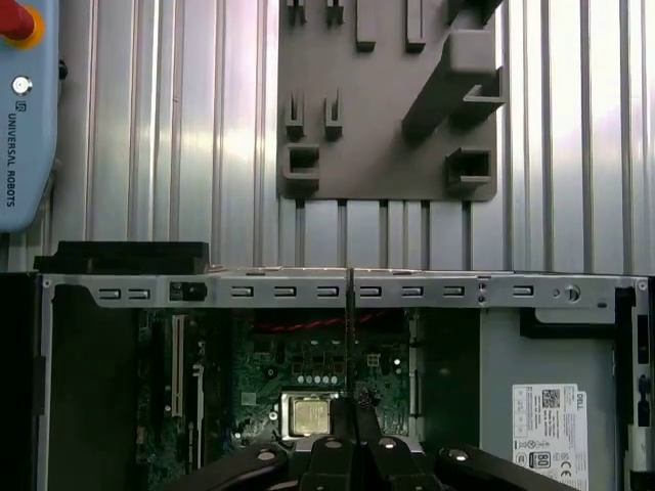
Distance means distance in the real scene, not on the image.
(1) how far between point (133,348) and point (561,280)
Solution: About 0.333 m apart.
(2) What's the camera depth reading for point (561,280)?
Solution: 0.215 m from the camera.
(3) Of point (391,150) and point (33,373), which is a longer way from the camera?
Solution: Point (391,150) sits farther back.
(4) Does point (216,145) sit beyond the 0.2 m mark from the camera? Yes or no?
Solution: Yes.
